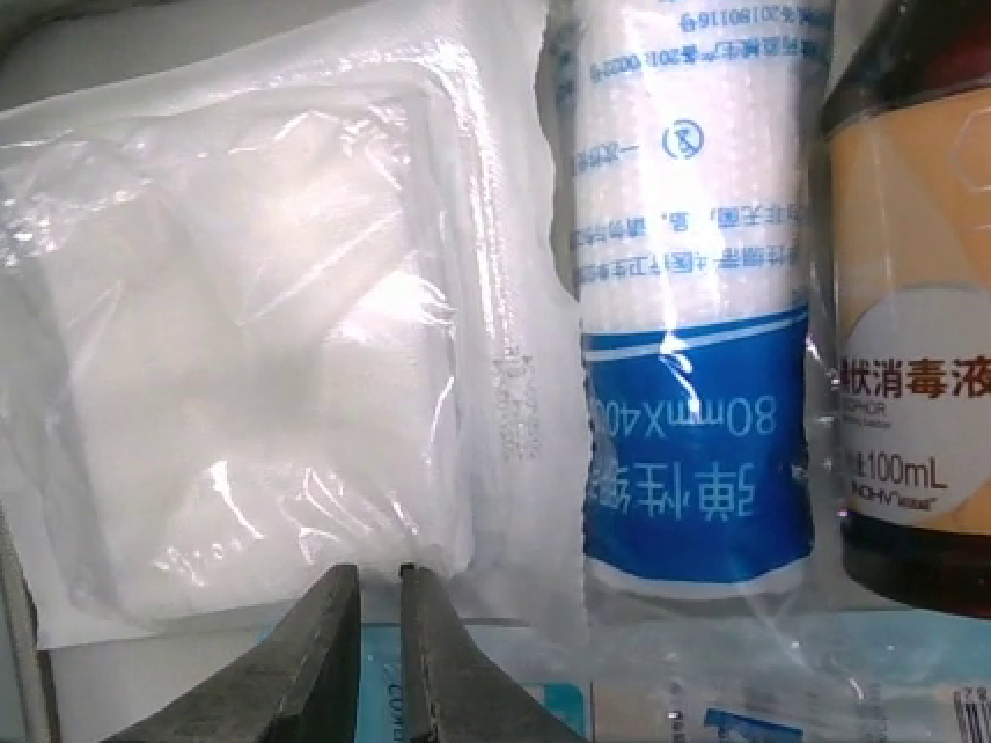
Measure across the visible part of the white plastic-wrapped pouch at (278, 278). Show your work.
Physical size ~ 8.1 cm
Opposite edges: (210, 60), (371, 575)
Apparent size = sqrt((371 - 210)**2 + (575 - 60)**2) = 540 px
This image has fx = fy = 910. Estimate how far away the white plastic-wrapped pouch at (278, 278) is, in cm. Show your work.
Depth = focal length * physical size / apparent size = 910 * 8.1 / 540 = 13.7 cm
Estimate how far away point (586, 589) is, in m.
0.14
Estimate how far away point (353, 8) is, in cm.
13.8
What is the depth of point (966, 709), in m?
0.13
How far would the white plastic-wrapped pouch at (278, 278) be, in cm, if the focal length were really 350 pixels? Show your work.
Depth = focal length * physical size / apparent size = 350 * 8.1 / 540 = 5.2 cm
